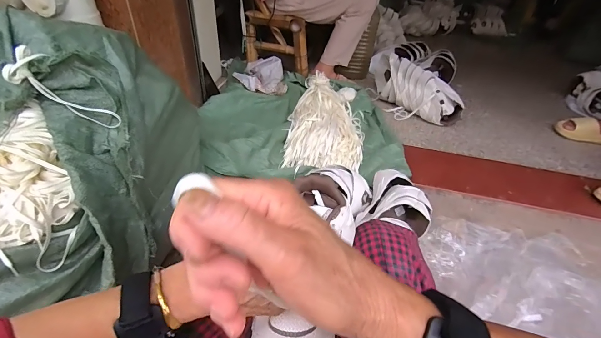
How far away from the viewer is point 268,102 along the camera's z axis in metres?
1.303

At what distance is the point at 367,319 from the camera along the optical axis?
153mm

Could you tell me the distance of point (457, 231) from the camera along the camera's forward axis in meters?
0.836

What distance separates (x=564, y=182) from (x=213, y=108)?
4.087 feet

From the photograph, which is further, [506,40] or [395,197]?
[506,40]

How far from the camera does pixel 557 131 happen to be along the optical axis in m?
1.241

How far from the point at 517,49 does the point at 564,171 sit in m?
1.221

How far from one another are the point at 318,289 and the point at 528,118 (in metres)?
1.553

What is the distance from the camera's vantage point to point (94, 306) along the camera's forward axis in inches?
10.01

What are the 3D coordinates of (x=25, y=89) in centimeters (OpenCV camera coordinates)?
(-45.9, -13.2, 51.9)

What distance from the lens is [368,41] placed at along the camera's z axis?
4.768 feet

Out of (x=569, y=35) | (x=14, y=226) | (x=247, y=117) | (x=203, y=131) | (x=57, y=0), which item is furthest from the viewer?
(x=569, y=35)

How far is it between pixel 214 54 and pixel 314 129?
0.679 meters

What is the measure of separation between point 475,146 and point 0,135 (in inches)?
52.22

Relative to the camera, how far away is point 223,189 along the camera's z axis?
16.4 cm

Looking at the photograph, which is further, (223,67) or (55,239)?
(223,67)

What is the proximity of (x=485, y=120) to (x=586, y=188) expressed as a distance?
1.388ft

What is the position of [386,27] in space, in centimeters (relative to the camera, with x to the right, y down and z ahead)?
(48.5, -80.1, 176.3)

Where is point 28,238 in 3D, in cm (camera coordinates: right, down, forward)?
(-42.8, 11.0, 49.1)

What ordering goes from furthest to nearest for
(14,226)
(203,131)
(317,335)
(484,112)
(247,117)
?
(484,112)
(247,117)
(203,131)
(14,226)
(317,335)

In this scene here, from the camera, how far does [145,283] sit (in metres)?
0.271

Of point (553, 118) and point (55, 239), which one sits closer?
point (55, 239)

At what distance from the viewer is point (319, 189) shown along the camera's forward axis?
43.1cm
